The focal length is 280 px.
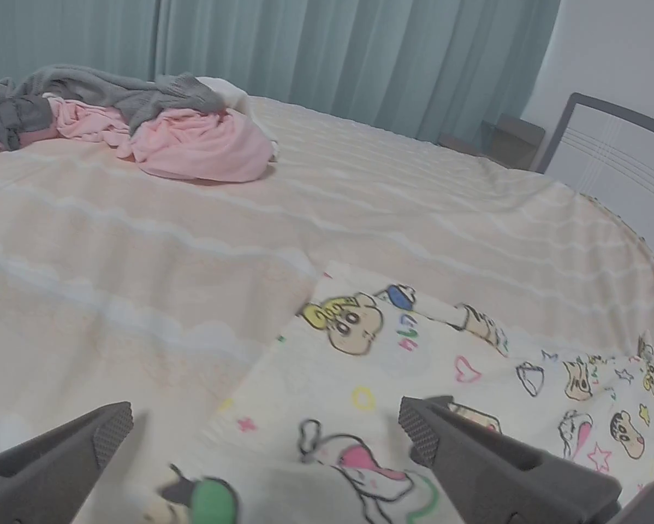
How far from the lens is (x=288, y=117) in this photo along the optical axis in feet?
2.230

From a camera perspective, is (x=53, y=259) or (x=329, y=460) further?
(x=53, y=259)

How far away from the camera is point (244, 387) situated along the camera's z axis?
11.1 centimetres

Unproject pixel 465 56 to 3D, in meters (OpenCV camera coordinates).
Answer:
(0.684, -0.934, 1.113)

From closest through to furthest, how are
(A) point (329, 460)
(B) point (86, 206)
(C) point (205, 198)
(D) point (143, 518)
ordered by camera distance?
(D) point (143, 518) < (A) point (329, 460) < (B) point (86, 206) < (C) point (205, 198)

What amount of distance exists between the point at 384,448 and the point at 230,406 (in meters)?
0.065

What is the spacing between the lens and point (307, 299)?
0.164 metres

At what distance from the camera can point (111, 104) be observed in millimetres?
269

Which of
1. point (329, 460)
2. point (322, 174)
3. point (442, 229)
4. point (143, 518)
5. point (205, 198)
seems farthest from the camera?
point (322, 174)

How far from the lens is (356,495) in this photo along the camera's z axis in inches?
3.36

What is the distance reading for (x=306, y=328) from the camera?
14.1 centimetres

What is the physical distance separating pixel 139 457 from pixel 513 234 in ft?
1.638

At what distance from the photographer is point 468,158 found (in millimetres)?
932

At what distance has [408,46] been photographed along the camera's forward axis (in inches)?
41.22

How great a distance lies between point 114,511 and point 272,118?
0.709 m

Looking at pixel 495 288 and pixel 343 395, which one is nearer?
pixel 343 395

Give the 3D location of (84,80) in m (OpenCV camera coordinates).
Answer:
(-0.305, -0.250, 0.247)

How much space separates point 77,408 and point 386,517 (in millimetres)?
123

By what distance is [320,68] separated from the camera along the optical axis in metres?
1.078

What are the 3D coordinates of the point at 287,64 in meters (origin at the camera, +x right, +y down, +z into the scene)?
(-0.133, -0.835, 1.052)

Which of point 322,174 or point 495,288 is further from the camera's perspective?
point 322,174

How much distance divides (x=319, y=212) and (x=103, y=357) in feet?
0.711
